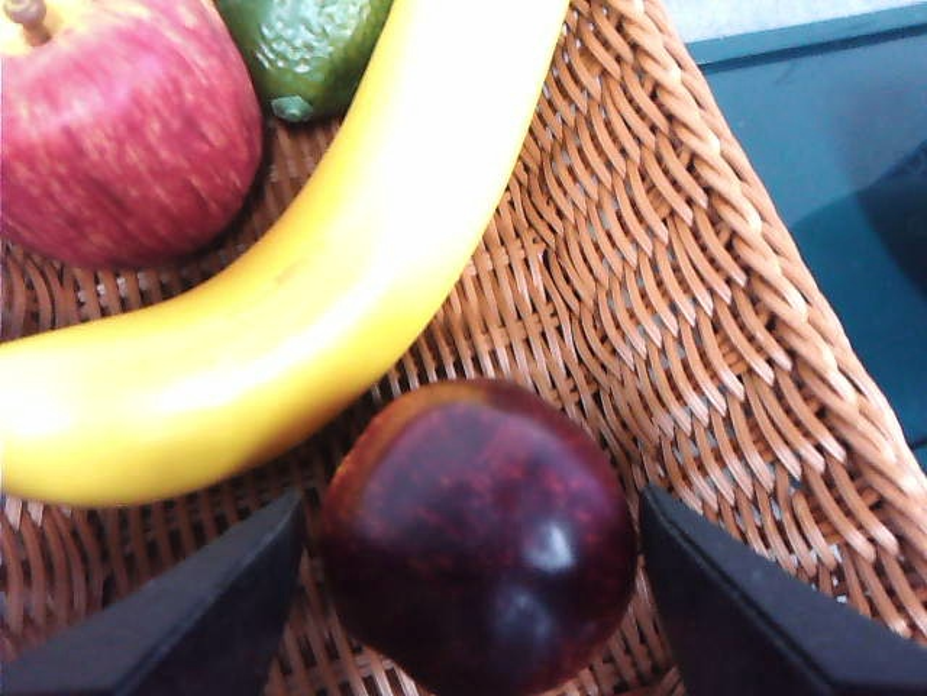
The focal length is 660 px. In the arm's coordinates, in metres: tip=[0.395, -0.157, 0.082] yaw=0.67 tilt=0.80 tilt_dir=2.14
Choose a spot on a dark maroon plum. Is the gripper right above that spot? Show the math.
Dark maroon plum: pixel (478, 537)
Where the gripper would land: (479, 507)
Gap right in the image: about -0.002 m
Gap up in the image: about -0.007 m
Image right, in the arm's axes = (cos(yaw), sin(yaw)) = (cos(0.67), sin(0.67)) = (0.784, 0.621)
Image up, in the arm's axes = (-sin(yaw), cos(yaw)) = (-0.621, 0.784)
Move = gap right * image right + gap up * image up = -0.002 * (0.784, 0.621) + (-0.007) * (-0.621, 0.784) = (0.003, -0.007) m
Goal = tip + move = (0.395, -0.157) + (0.003, -0.007) = (0.398, -0.164) m
Distance to move = sqrt(0.003^2 + (-0.007)^2) = 0.008 m
Lined up (within 0.02 m)? 0.008 < 0.02, so yes
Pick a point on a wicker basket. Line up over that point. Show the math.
Wicker basket: pixel (695, 289)
Where the gripper would land: (479, 507)
Gap right in the image: about 0.052 m
Gap up in the image: about 0.052 m
Image right, in the arm's axes = (cos(yaw), sin(yaw)) = (cos(0.67), sin(0.67)) = (0.784, 0.621)
Image up, in the arm's axes = (-sin(yaw), cos(yaw)) = (-0.621, 0.784)
Move = gap right * image right + gap up * image up = 0.052 * (0.784, 0.621) + 0.052 * (-0.621, 0.784) = (0.008, 0.073) m
Goal = tip + move = (0.395, -0.157) + (0.008, 0.073) = (0.403, -0.084) m
Distance to move = sqrt(0.008^2 + 0.073^2) = 0.073 m
Lined up already (within 0.02 m)? 0.073 >= 0.02, so no
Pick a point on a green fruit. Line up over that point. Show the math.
Green fruit: pixel (312, 45)
Where the gripper would land: (479, 507)
Gap right in the image: about -0.040 m
Gap up in the image: about 0.108 m
Image right, in the arm's axes = (cos(yaw), sin(yaw)) = (cos(0.67), sin(0.67)) = (0.784, 0.621)
Image up, in the arm's axes = (-sin(yaw), cos(yaw)) = (-0.621, 0.784)
Move = gap right * image right + gap up * image up = -0.040 * (0.784, 0.621) + 0.108 * (-0.621, 0.784) = (-0.098, 0.060) m
Goal = tip + move = (0.395, -0.157) + (-0.098, 0.060) = (0.297, -0.097) m
Distance to move = sqrt((-0.098)^2 + 0.060^2) = 0.115 m
Lined up already (within 0.02 m)? 0.115 >= 0.02, so no
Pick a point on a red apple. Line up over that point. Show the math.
Red apple: pixel (123, 132)
Where the gripper would land: (479, 507)
Gap right in the image: about -0.070 m
Gap up in the image: about 0.067 m
Image right, in the arm's axes = (cos(yaw), sin(yaw)) = (cos(0.67), sin(0.67)) = (0.784, 0.621)
Image up, in the arm's axes = (-sin(yaw), cos(yaw)) = (-0.621, 0.784)
Move = gap right * image right + gap up * image up = -0.070 * (0.784, 0.621) + 0.067 * (-0.621, 0.784) = (-0.096, 0.009) m
Goal = tip + move = (0.395, -0.157) + (-0.096, 0.009) = (0.299, -0.148) m
Distance to move = sqrt((-0.096)^2 + 0.009^2) = 0.096 m
Lined up already (within 0.02 m)? 0.096 >= 0.02, so no
